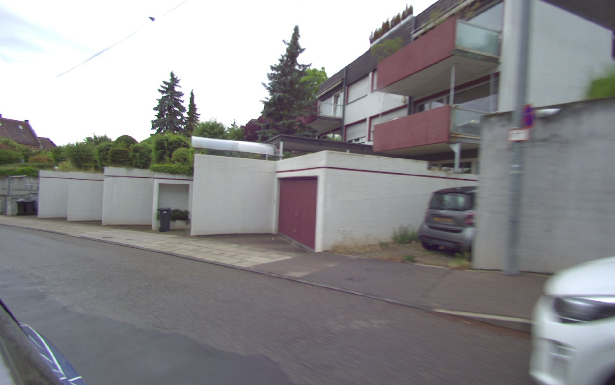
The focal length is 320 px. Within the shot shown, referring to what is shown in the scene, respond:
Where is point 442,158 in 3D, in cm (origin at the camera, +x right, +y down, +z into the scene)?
(561, -129, 1284)

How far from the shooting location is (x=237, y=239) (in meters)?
10.5

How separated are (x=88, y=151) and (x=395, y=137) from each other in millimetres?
20456

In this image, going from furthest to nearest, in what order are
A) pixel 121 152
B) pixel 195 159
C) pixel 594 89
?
1. pixel 121 152
2. pixel 195 159
3. pixel 594 89

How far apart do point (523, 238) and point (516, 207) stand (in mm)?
526

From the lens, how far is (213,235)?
37.3 feet

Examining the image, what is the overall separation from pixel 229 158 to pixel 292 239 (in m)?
3.76

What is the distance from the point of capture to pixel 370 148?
14041 mm

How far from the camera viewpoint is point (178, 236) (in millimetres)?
10719

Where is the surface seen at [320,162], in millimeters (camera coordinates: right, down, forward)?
(466, -765, 8601)

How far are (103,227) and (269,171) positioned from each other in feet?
25.2

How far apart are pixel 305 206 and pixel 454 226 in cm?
445

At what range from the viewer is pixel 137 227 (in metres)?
14.5

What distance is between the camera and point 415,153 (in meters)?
14.1

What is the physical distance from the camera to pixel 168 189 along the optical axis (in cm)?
1386

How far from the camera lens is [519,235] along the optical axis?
5241mm

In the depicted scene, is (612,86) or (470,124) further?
(470,124)

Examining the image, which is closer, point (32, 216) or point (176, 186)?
point (176, 186)

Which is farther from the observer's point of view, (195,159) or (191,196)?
(191,196)

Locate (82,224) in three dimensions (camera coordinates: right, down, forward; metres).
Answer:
(-10.22, 1.47, 14.85)

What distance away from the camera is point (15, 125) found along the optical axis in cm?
5256

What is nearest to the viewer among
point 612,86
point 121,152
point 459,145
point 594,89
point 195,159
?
point 612,86

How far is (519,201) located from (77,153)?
24.9m
